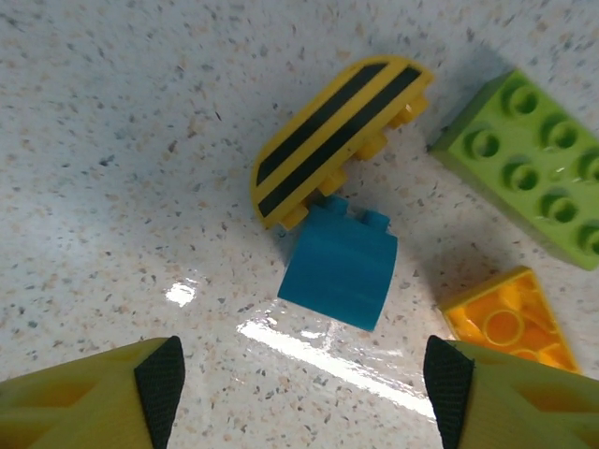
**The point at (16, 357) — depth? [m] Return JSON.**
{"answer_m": 0.153}

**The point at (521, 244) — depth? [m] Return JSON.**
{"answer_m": 0.136}

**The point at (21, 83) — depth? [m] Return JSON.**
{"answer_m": 0.134}

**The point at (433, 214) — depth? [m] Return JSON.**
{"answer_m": 0.135}

